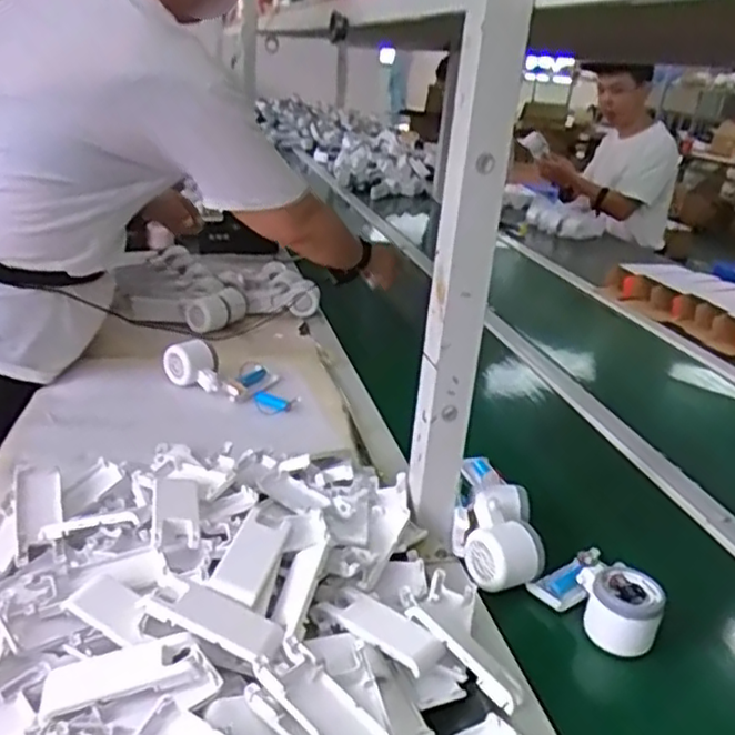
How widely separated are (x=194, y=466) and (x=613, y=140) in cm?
244.1

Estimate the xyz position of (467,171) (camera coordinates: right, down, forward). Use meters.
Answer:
(0.084, -0.163, 0.607)

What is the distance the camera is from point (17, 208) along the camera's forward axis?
917mm

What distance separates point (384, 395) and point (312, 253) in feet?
2.466

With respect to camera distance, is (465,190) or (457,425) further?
(457,425)

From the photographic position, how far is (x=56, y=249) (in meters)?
0.937

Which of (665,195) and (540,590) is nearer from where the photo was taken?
(540,590)

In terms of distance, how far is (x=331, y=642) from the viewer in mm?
548

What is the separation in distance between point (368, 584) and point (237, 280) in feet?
2.781

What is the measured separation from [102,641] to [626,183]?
8.490ft

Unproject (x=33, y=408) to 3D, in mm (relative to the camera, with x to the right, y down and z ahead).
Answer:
(-416, 51, 911)

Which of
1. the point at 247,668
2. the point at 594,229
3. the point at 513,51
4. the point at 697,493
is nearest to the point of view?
the point at 247,668

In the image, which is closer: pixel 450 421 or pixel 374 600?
pixel 374 600

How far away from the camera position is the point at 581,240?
7.114ft

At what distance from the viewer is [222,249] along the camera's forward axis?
167.3 cm

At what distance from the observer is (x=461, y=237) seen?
0.624 meters

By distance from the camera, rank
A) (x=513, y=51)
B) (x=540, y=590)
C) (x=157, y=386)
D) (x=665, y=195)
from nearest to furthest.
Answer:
(x=513, y=51) → (x=540, y=590) → (x=157, y=386) → (x=665, y=195)

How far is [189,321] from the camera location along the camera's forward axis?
3.957ft

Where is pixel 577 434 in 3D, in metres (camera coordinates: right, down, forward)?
(0.260, 0.083, 0.904)

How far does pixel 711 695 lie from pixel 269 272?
1009 mm

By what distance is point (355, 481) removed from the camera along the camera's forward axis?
0.738 metres

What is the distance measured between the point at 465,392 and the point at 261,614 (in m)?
0.269

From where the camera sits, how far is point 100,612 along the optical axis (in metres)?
0.527
